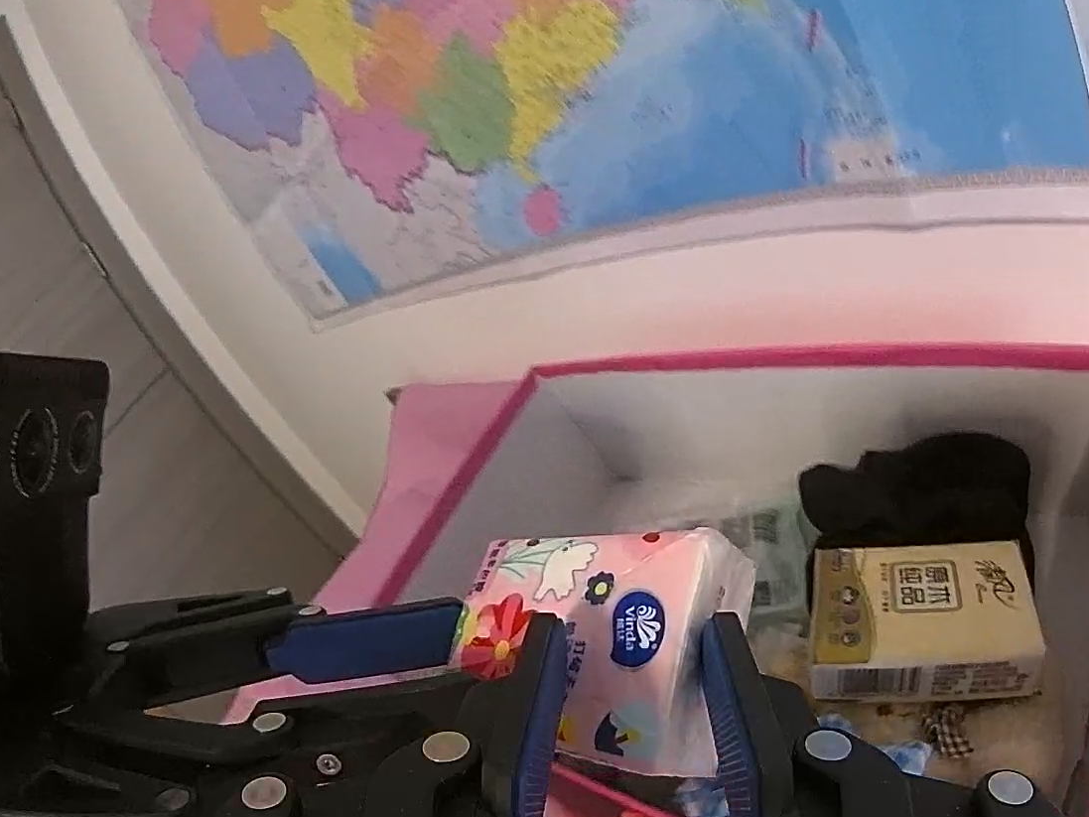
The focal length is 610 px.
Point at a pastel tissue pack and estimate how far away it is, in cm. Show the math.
Position in the image: (631, 598)
Edges: (574, 755), (621, 535)
Size in the image = √((621 - 574)² + (755 - 535)²) = 225 px
Real size ≈ 5.2 cm
Distance = focal length × real size / size in the image = 610 × 5.2 / 225 = 14.1 cm
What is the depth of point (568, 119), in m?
0.25
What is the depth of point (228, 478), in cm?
119.8
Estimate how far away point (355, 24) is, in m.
0.26
